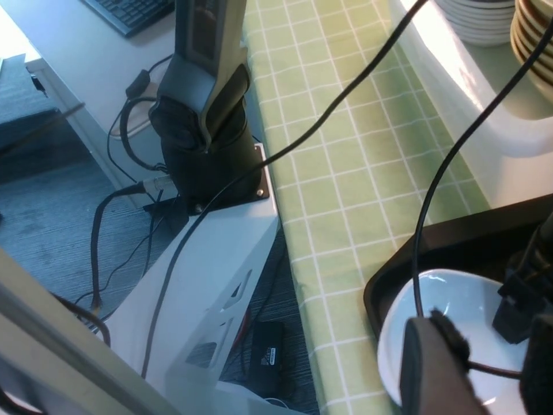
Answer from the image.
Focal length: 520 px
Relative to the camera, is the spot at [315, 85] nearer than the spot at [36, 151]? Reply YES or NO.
YES
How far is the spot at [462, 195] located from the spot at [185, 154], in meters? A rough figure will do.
It comes to 0.28 m.
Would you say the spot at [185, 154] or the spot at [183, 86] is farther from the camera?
Farther: the spot at [185, 154]
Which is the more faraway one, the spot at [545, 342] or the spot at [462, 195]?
The spot at [462, 195] is further.
